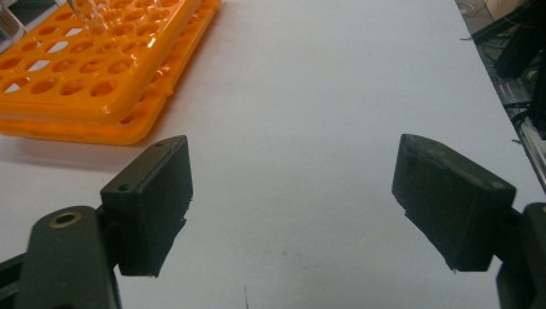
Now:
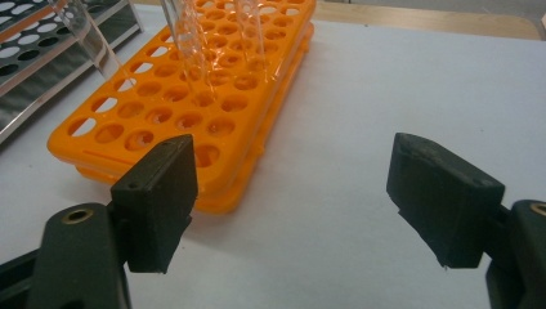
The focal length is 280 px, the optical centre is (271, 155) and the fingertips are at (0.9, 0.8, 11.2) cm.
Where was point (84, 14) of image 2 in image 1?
out of view
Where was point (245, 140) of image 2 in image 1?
[143, 72]
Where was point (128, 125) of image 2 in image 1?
[34, 74]
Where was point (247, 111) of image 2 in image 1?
[146, 50]
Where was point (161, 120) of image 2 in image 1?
[66, 68]
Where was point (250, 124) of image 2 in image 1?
[149, 60]
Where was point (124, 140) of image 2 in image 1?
[29, 86]
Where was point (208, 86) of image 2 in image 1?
[111, 37]
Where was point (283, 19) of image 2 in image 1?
out of view
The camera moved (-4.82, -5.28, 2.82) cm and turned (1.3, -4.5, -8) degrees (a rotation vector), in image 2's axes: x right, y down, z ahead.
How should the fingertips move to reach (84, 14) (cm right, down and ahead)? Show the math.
Same point in image 1: out of view, so can't triangulate
Depth: about 16.6 cm
Right of the camera = (x - centre x) * depth / focal length = (84 - 271) * 16.6 / 280 = -11.1 cm
Down from the camera = (y - centre y) * depth / focal length = (14 - 155) * 16.6 / 280 = -8.4 cm
From the fingertips = (right, down, depth) - fingertips = (-11.1, -8.4, 16.6) - (0.9, 0.8, 11.2) = (-12.0, -9.2, 5.4) cm
Between the fingers? no
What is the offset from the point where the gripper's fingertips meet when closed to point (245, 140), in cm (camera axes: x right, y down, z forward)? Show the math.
Same point in image 1: (143, 72)
Lens distortion: small
With the camera's turn undone = (143, 72) rotated by (-1.3, 4.5, 8) degrees = (181, 66)
Parallax in y = 66 - 140 = -74 px
Pixels from centre = 66 - 155 = -89 px
Depth = (focal length * move down - pixels from centre * move ahead) / parallax = (280 * (-5.28) - (-89) * 2.82) / (-74) = (-1478.4 - (-250.98)) / (-74) = -1227.42 / (-74) = 16.6 cm
Right of the camera = (x - centre x) * depth / focal length = (245 - 271) * 16.6 / 280 = -1.5 cm
Down from the camera = (y - centre y) * depth / focal length = (140 - 155) * 16.6 / 280 = -0.9 cm
From the fingertips = (right, down, depth) - fingertips = (-1.5, -0.9, 16.6) - (0.9, 0.8, 11.2) = (-2.4, -1.7, 5.4) cm
Between the fingers? no
